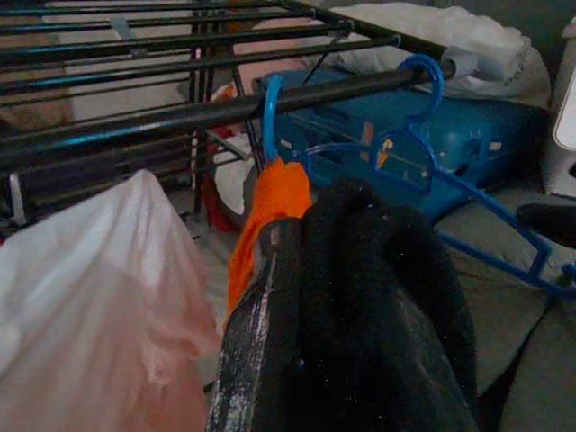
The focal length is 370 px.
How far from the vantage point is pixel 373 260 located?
68mm

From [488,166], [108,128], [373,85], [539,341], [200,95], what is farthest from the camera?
[200,95]

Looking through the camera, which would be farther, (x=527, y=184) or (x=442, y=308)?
(x=527, y=184)

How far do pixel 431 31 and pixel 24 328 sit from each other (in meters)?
0.804

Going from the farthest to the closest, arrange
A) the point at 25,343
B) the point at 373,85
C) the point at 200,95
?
the point at 200,95
the point at 373,85
the point at 25,343

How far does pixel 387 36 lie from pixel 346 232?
48.3cm

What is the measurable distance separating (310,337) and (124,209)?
26.3cm

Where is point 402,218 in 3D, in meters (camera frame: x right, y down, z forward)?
(0.024, 0.000, 0.079)

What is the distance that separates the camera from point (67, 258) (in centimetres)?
26.9

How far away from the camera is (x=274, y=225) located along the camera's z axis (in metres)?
0.092

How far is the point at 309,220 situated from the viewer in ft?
0.272

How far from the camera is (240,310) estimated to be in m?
0.071

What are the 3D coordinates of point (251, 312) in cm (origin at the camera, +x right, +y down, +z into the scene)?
(-0.7, 1.8, 6.7)

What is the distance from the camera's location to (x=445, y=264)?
0.271 ft

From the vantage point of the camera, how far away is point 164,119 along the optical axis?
212 mm

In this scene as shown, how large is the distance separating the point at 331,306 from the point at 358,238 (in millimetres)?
16

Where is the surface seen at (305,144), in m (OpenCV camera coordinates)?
(0.033, -0.178, 0.888)

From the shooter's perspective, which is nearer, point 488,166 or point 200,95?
point 488,166

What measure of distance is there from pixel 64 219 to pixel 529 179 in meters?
0.821

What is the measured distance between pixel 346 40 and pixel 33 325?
0.501 m

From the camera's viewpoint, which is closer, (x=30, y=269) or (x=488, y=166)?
(x=30, y=269)

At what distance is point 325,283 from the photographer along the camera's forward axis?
0.219ft

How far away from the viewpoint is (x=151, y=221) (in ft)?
0.989
